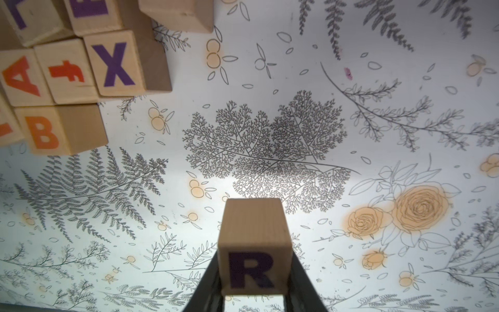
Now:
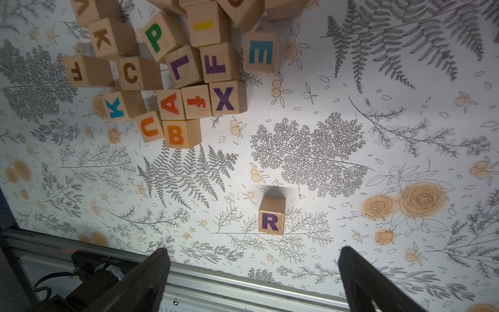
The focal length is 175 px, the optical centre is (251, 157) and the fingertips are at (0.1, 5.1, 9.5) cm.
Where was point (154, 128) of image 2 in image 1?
[3, 122]
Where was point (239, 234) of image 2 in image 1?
[183, 271]
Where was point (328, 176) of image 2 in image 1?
[299, 185]
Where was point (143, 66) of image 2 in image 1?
out of view
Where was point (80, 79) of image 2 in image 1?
out of view
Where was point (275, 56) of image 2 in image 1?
out of view
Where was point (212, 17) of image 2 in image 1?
out of view
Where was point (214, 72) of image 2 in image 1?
[89, 15]
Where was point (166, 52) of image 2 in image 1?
out of view
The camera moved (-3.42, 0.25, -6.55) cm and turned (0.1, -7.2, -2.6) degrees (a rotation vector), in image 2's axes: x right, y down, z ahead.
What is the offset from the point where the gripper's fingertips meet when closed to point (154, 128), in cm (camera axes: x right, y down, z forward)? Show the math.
In image 1: (3, 122)
Lens distortion: small
With the camera's turn undone = (3, 122) rotated by (-0.1, 7.2, 2.6) degrees = (61, 118)
Shift in x = 61 - 154 = -93 px
Pixels from centre = 61 - 251 = -190 px
Depth = (focal length * move right - pixels from centre * move ahead) / shift = (175 * (-3.42) - (-190) * (-6.55)) / (-93) = (-598.5 - 1244.5) / (-93) = -1843 / (-93) = 19.8 cm
Right of the camera ~ -11.1 cm
Down from the camera ~ -3.0 cm
From the fingertips = (right, down, depth) - fingertips = (-11.1, -3.0, 19.8) - (0.1, 5.1, 9.5) = (-11.2, -8.1, 10.3) cm
Between the fingers? no
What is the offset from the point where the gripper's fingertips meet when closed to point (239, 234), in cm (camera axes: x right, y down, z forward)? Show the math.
In image 1: (183, 271)
Lens distortion: small
With the camera's turn undone = (183, 271) rotated by (-0.1, 7.2, 2.6) degrees = (202, 264)
Shift in x = 202 - 239 = -37 px
Pixels from centre = 202 - 251 = -49 px
Depth = (focal length * move right - pixels from centre * move ahead) / shift = (175 * (-3.42) - (-49) * (-6.55)) / (-37) = (-598.5 - 320.95) / (-37) = -919.45 / (-37) = 24.9 cm
Right of the camera ~ -1.8 cm
Down from the camera ~ 10.3 cm
From the fingertips = (right, down, depth) - fingertips = (-1.8, 10.3, 24.9) - (0.1, 5.1, 9.5) = (-1.9, 5.2, 15.4) cm
Between the fingers? no
